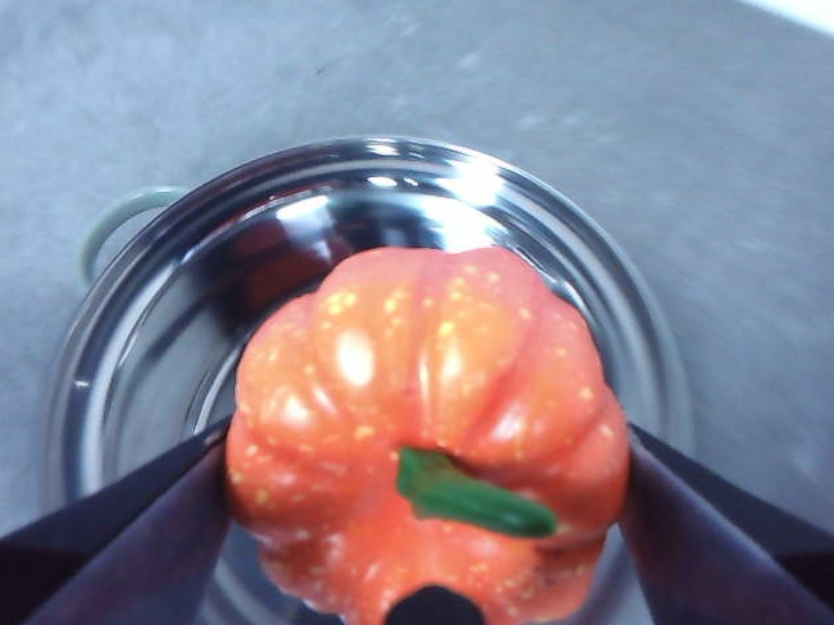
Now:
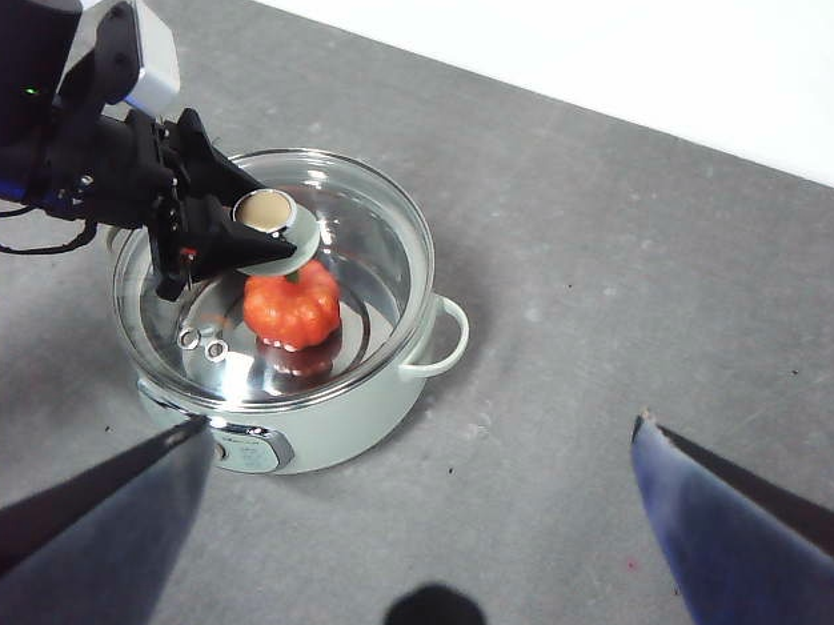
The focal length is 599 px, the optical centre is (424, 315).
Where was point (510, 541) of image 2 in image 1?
out of view
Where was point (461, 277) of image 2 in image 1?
[685, 355]
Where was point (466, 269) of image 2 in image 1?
[696, 341]
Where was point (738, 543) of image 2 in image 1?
on the gripper
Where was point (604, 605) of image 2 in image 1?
out of view
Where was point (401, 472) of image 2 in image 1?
out of view
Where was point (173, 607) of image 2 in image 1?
out of view
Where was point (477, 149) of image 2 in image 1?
[735, 122]
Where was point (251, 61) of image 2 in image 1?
out of view
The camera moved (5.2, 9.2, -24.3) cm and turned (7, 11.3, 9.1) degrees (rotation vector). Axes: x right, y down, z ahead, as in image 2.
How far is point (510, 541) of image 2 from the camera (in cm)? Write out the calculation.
In image 1: out of view, so can't triangulate
Depth by eye ≈ 48.3 cm
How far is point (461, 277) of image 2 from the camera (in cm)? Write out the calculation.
In image 1: (685, 355)
Lens distortion: small
Corrected for the turn = (685, 355) rotated by (-7, -11.3, -9.1) degrees = (565, 394)
Shift in y = 394 − 277 = 117 px
Pixels from centre = 394 − 315 = 79 px
Depth = (focal length × move down − pixels from centre × move ahead) ÷ shift = (599 × 9.2 − 79 × (-24.3)) ÷ 117 = (5510.8 − (-1919.7)) ÷ 117 = 7430.5 ÷ 117 = 63.5 cm
